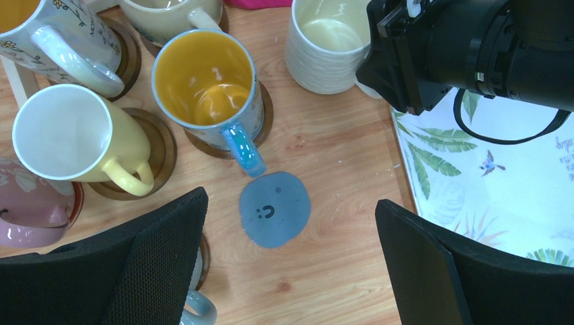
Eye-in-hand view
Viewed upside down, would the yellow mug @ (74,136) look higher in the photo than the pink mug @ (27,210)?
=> no
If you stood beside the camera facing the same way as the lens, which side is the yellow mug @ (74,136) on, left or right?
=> left
